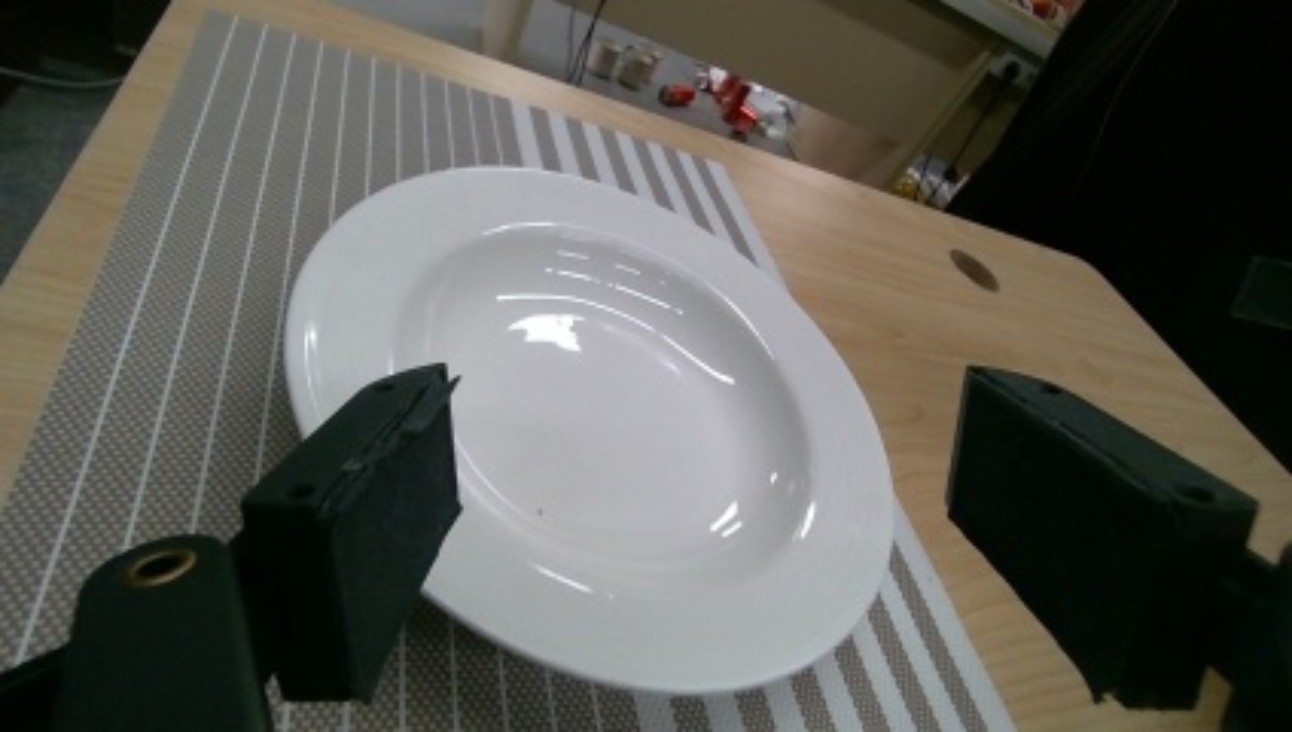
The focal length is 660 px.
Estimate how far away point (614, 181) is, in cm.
37.4
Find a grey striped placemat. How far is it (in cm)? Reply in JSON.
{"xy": [303, 123], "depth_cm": 28.9}
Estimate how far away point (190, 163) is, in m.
0.247
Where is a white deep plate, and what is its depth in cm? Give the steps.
Pixel: (665, 550)
Endpoints: (411, 180), (782, 672)
Span in pixels = sqrt((782 - 411)^2 + (672 - 180)^2) = 616 px
Real span ≈ 20.0 cm
Distance = focal length * real span / span in pixels = 660 * 20.0 / 616 = 21.4 cm
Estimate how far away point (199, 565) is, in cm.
5.9
